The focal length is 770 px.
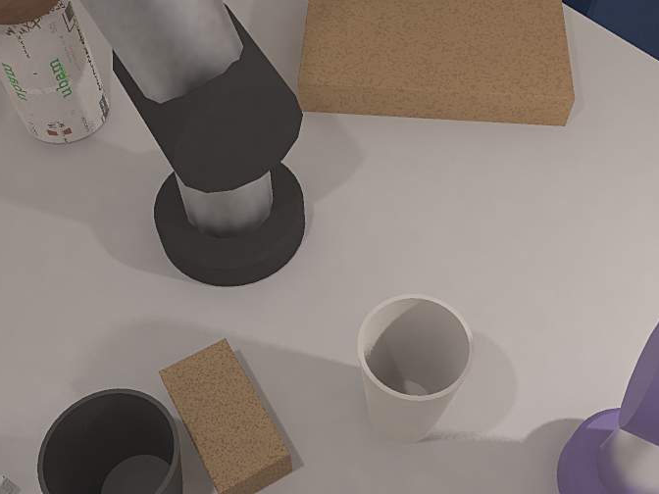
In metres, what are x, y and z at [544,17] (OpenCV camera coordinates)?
(0.205, -0.219, 0.725)

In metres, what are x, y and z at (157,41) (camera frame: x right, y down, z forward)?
(-0.092, -0.110, 0.418)

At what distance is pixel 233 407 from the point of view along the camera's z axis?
1.694 feet

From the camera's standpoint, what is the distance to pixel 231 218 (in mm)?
573

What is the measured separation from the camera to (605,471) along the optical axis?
0.478 m

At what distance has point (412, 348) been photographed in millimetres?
527

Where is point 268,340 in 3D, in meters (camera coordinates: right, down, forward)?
(-0.046, 0.071, 0.586)

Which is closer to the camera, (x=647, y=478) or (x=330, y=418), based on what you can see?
(x=647, y=478)

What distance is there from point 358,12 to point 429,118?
124 mm

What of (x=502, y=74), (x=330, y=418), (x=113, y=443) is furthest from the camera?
(x=502, y=74)

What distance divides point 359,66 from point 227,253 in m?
0.222

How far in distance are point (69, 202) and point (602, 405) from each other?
17.92 inches

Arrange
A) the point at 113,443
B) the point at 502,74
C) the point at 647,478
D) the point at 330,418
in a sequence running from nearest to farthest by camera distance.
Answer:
1. the point at 647,478
2. the point at 113,443
3. the point at 330,418
4. the point at 502,74

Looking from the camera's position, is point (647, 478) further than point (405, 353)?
No

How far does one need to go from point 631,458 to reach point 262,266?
0.966ft

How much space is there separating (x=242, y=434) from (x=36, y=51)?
0.331m

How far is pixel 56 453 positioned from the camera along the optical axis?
1.537 ft

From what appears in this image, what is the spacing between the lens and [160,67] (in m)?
0.435

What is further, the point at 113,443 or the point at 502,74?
the point at 502,74

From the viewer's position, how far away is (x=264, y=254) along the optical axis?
58.8cm

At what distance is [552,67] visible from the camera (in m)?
0.689

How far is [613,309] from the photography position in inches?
23.50

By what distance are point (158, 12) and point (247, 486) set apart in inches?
11.68
